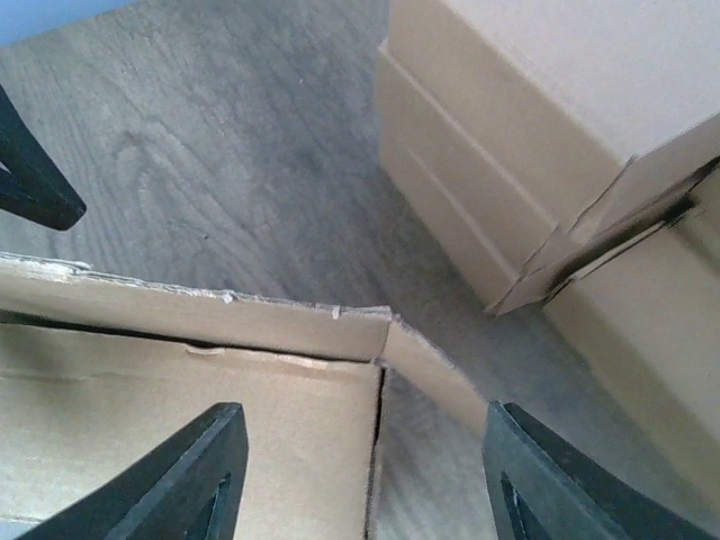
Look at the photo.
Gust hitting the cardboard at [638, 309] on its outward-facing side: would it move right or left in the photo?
Left
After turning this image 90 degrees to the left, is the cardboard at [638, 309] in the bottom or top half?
Top
